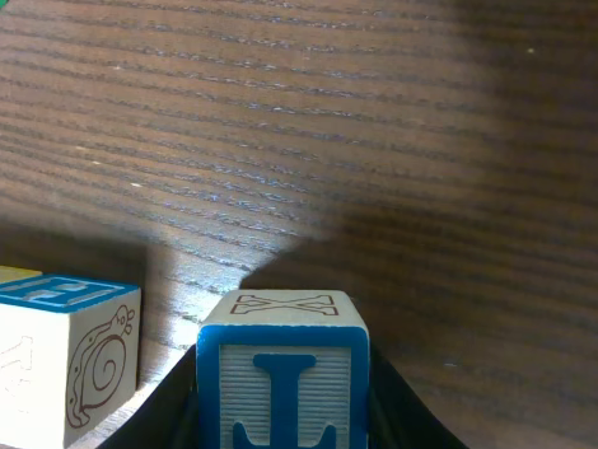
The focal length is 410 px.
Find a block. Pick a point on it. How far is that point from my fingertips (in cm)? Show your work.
Where the fingertips would meet: pixel (275, 378), depth ≈ 9.5 cm
Block: pixel (284, 341), depth ≈ 7.3 cm
Forward = object depth − fingertip depth = 7.3 − 9.5 = -2.2 cm
Right of the fingertips ≈ 0.2 cm
Down from the fingertips ≈ -1.5 cm
Straight-line distance = √(forward² + right² + down²) = √((-2.2)² + 0.2² + (-1.5)²) = 2.7 cm
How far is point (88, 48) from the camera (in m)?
0.112
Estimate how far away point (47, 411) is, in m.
0.084
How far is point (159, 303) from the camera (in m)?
0.110
